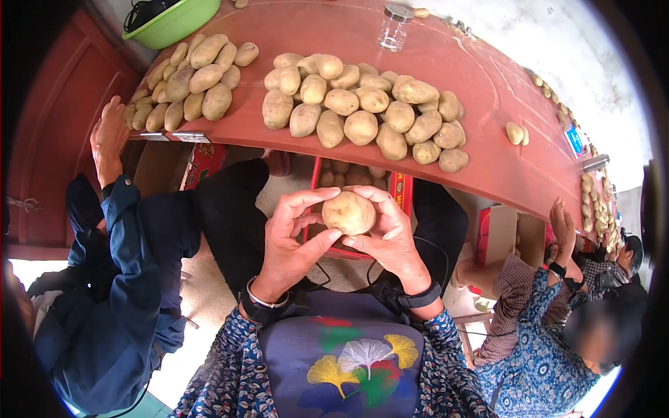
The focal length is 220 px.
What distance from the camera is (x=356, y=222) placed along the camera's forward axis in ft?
0.77

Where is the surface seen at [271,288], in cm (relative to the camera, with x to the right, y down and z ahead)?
(-7.1, 8.9, 23.7)

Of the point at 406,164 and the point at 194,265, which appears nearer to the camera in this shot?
the point at 406,164

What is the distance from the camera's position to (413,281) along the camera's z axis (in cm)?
26.9

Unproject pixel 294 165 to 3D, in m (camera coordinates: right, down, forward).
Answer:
(-0.140, -0.181, 0.797)

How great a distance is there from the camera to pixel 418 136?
35.2 centimetres

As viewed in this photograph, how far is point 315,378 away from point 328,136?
0.38 metres

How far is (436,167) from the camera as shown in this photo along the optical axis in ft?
1.34

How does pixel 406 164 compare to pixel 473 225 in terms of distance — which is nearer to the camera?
pixel 406 164

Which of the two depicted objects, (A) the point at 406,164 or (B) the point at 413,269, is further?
(A) the point at 406,164

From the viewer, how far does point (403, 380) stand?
16.4cm

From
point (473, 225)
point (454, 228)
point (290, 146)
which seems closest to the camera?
point (290, 146)

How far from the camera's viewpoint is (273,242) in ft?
0.71

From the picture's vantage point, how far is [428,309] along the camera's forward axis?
27.4 centimetres

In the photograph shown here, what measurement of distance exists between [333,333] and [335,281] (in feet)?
1.79

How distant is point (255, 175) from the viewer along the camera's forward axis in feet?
1.92

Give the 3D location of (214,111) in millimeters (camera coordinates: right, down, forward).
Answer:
(-249, -216, 370)

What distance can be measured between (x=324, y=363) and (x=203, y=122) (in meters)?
0.52

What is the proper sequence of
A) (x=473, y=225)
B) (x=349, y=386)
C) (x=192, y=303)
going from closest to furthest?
(x=349, y=386) < (x=192, y=303) < (x=473, y=225)

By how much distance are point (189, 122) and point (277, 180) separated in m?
0.42

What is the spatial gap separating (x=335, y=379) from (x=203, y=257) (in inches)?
32.02

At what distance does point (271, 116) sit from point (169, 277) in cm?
39.7

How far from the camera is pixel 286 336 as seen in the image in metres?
0.23
